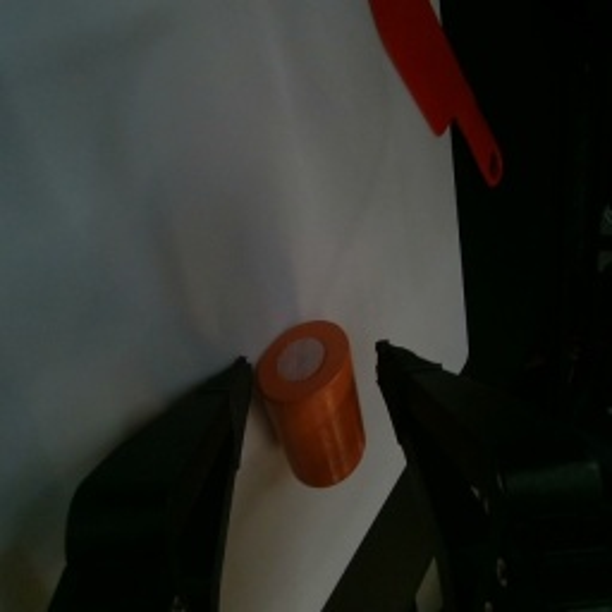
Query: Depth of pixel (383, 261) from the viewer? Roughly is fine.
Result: 20cm
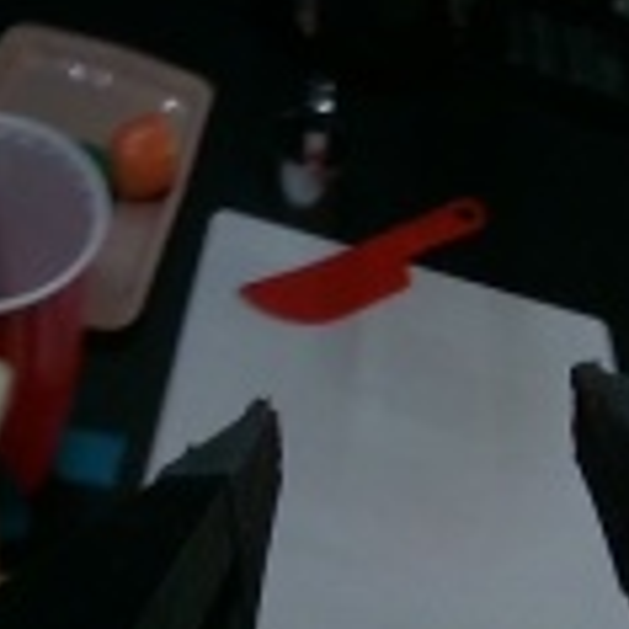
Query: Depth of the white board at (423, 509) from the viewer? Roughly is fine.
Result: 44cm
